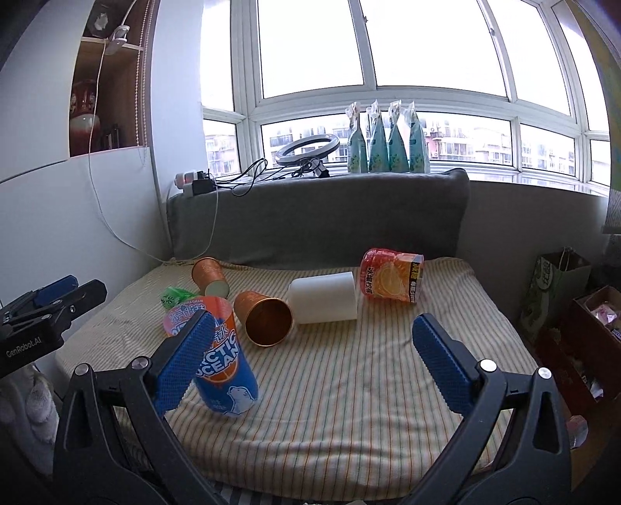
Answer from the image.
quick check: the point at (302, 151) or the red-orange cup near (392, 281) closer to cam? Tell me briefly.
The red-orange cup near (392, 281), I think.
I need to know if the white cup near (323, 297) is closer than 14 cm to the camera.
no
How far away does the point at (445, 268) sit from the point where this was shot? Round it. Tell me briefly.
About 43 cm.
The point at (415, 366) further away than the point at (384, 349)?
no
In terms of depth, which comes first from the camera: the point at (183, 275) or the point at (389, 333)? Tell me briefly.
Looks like the point at (389, 333).
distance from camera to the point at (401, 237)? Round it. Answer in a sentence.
It's 51 cm away.
